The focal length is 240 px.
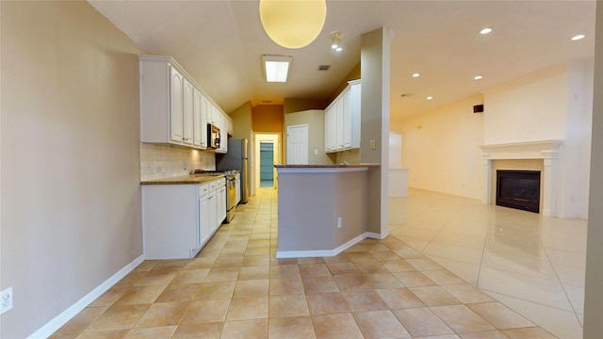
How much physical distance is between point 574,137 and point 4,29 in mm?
7554

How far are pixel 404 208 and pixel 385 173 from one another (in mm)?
2592

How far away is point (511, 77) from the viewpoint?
17.5 feet

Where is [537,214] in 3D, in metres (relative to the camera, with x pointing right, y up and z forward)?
(4.91, -0.93, 5.06)

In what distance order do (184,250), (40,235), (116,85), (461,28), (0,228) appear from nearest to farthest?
1. (0,228)
2. (40,235)
3. (116,85)
4. (184,250)
5. (461,28)

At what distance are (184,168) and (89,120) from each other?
7.67 ft

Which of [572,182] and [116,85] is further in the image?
[572,182]

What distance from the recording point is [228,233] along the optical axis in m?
3.89

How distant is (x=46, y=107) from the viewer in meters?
1.60

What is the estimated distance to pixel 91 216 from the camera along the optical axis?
202 cm

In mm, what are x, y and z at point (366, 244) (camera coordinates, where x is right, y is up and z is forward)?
(876, -1017, 3303)

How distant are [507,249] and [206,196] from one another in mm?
3903

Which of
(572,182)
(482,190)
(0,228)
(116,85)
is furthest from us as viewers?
(482,190)

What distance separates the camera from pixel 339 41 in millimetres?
2420

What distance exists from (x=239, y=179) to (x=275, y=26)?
5.15 metres

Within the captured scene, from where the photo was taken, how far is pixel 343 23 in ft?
10.8

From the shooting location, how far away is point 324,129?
6121 mm

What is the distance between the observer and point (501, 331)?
161cm

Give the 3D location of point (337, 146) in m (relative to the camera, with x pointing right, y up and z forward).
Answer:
(0.76, 0.48, 5.07)

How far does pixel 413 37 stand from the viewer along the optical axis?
144 inches

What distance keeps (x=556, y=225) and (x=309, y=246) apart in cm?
446

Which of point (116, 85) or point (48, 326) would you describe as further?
point (116, 85)

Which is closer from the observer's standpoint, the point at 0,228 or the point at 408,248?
the point at 0,228
